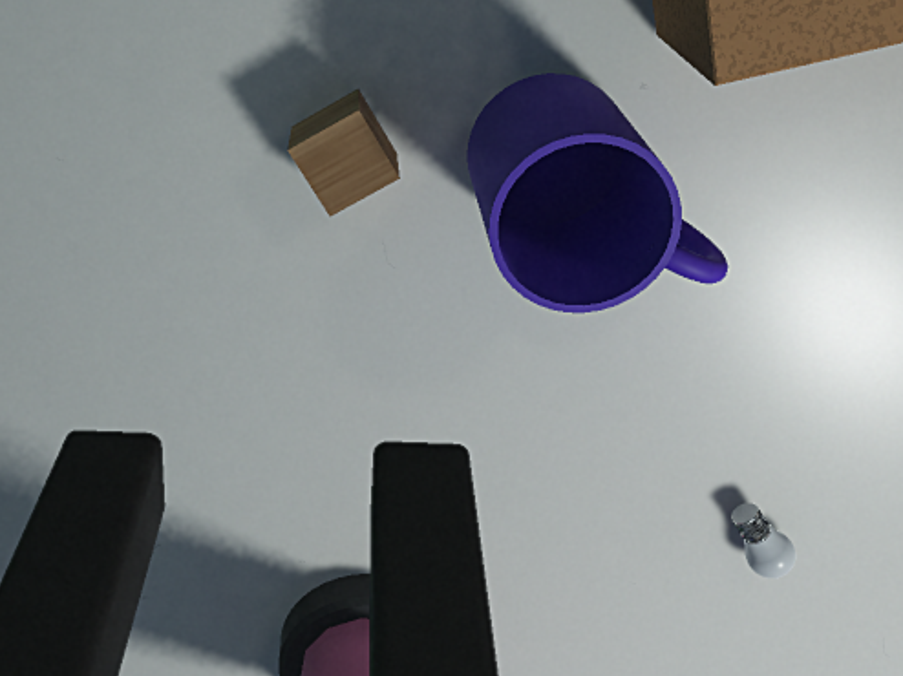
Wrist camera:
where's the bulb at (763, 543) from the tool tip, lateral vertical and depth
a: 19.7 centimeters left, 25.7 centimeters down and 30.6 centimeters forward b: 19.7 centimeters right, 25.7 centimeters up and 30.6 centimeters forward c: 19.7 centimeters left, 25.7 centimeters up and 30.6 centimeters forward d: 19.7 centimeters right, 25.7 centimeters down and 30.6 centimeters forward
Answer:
d
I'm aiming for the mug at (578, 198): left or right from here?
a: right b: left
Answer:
a
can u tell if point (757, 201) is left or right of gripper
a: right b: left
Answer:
a
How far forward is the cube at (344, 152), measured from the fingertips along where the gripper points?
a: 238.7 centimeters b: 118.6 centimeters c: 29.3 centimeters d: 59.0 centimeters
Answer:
c
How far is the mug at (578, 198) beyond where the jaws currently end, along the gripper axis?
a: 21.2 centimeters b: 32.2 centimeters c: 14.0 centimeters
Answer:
b
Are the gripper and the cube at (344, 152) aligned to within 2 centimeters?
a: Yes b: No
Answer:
b
